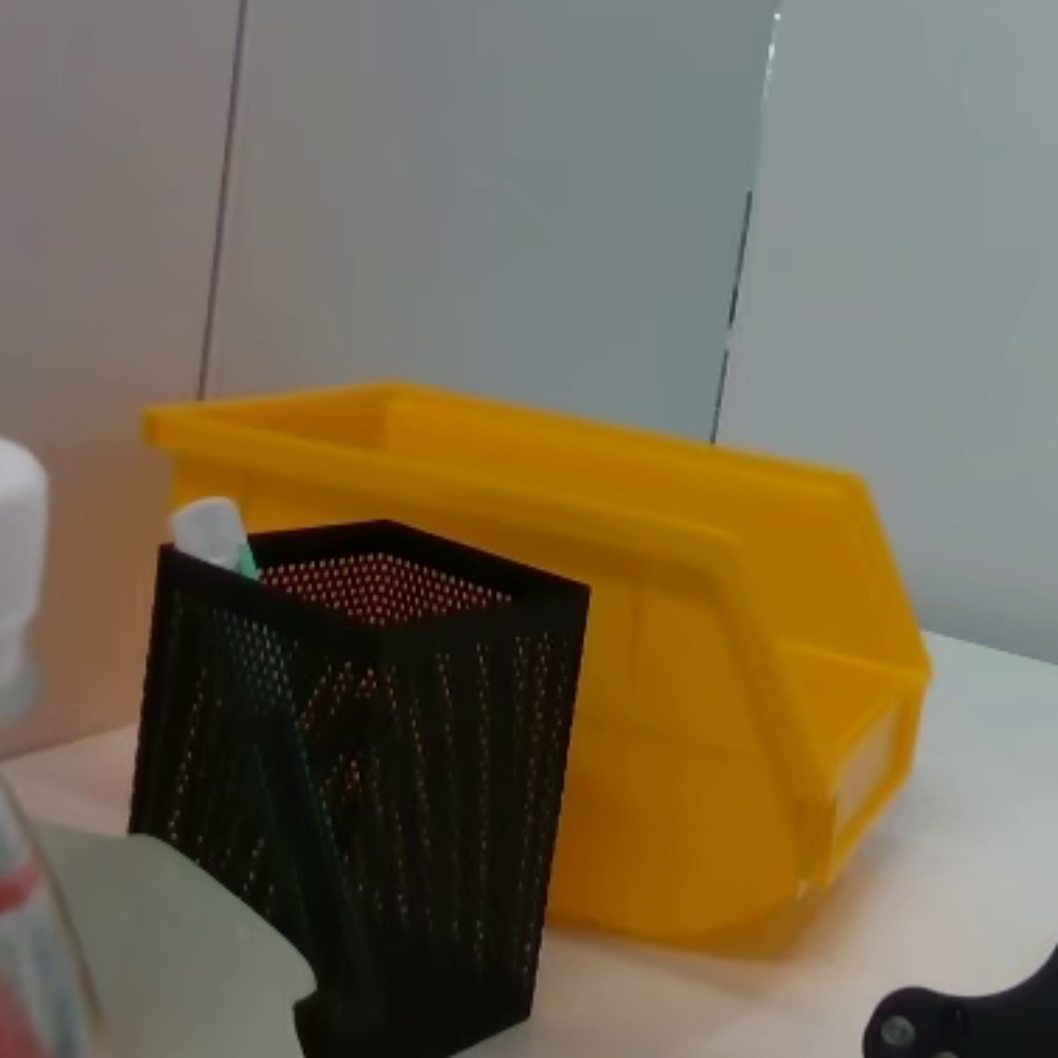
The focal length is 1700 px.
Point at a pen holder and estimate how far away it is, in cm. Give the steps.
Position in the image: (357, 714)
Endpoints: (135, 765), (557, 813)
Size in pixels = √((557 - 135)² + (813 - 765)²) = 425 px
True size ≈ 9.7 cm
Depth = focal length · true size / size in pixels = 1700 · 9.7 / 425 = 38.8 cm
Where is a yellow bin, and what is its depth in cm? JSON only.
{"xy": [756, 658], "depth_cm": 44.7}
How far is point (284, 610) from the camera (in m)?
0.367
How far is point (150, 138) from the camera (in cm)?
54.4
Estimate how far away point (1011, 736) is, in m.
0.729
